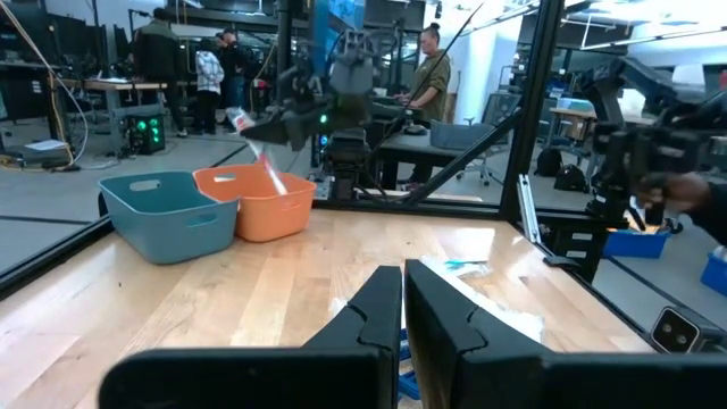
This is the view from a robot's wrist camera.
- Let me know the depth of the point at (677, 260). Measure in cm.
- 265.4 centimeters
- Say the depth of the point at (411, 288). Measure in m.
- 0.089 meters
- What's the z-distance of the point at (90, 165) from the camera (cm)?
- 344.8 centimeters
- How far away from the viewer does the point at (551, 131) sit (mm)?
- 3849 millimeters
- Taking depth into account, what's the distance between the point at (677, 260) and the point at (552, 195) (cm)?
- 104.0 centimeters
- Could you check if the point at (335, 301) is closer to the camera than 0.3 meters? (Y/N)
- N
